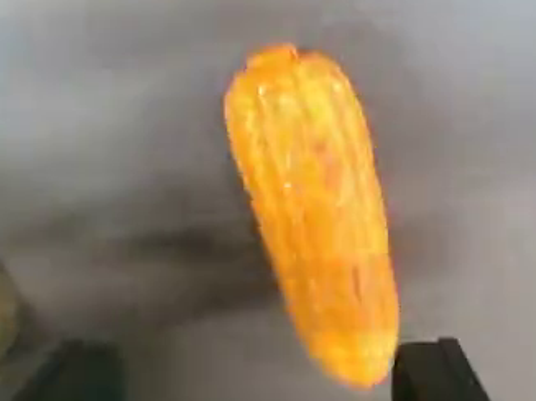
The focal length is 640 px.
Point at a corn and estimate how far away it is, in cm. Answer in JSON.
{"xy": [301, 143], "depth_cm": 20.2}
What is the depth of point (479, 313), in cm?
26.6
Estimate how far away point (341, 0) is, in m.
0.231
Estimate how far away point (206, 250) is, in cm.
26.2
